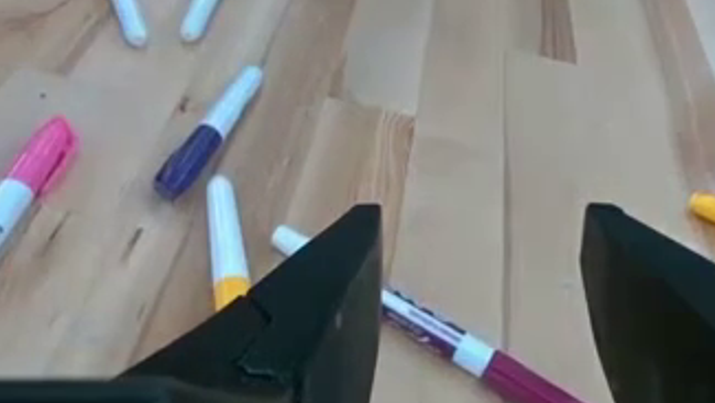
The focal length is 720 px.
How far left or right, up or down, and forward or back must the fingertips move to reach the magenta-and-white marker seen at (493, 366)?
right by 13 mm, down by 104 mm, forward by 99 mm
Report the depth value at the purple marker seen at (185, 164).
275 mm
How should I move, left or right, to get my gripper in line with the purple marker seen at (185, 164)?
left
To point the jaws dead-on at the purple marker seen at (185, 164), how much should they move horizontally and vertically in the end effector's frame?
left by 102 mm, down by 56 mm
